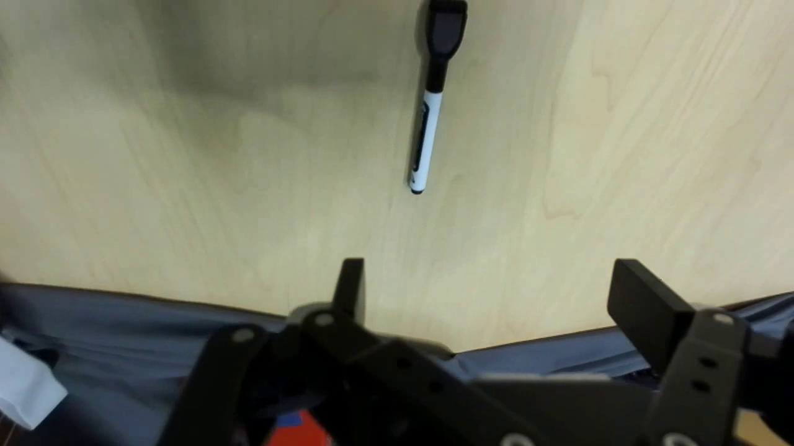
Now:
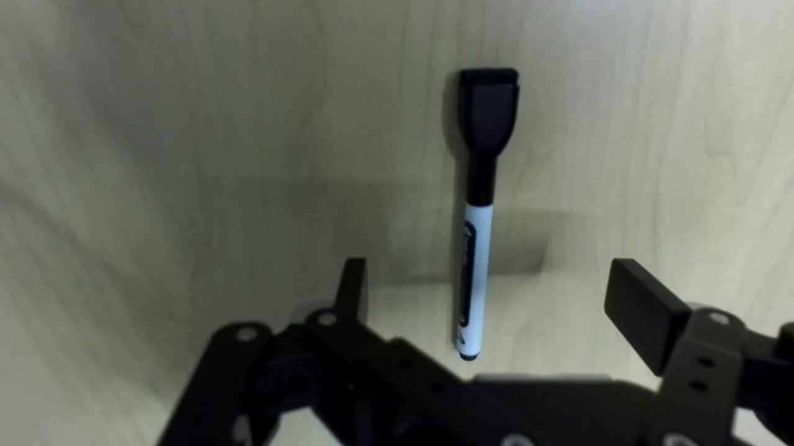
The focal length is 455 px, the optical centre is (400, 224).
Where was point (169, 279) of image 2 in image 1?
[221, 118]
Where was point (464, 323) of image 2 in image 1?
[415, 169]
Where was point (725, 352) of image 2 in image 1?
on the gripper
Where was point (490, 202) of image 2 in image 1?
[441, 90]
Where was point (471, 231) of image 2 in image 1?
[426, 109]
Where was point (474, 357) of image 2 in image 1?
[420, 192]
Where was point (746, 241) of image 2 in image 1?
[612, 135]
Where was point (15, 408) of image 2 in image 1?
[112, 193]
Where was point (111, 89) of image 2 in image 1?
out of view
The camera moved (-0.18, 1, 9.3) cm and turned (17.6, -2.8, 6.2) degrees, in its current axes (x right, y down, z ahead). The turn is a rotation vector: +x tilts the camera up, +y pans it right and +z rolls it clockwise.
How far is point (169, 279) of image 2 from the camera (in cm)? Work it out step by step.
Same point in image 1: (221, 118)
Lens distortion: small
Corrected for the turn = (221, 118) rotated by (-17.6, 2.8, -6.2) degrees = (247, 278)
Shift in x = 247 - 169 = 78 px
Pixels from centre = 247 - 400 = -153 px
Depth = (focal length · move right - pixels from centre · move ahead) / shift = (455 · (-0.18) - (-153) · 9.3) / 78 = (-81.9 - (-1422.9)) / 78 = 1341 / 78 = 17.2 cm
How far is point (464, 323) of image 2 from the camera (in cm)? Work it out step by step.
Same point in image 1: (415, 169)
Lens distortion: small
Corrected for the turn = (415, 169) rotated by (-17.6, 2.8, -6.2) degrees = (439, 307)
Shift in x = 439 - 464 = -25 px
Pixels from centre = 439 - 400 = 39 px
Depth = (focal length · move right - pixels from centre · move ahead) / shift = (455 · (-0.18) - 39 · 9.3) / (-25) = (-81.9 - 362.7) / (-25) = -444.6 / (-25) = 17.8 cm
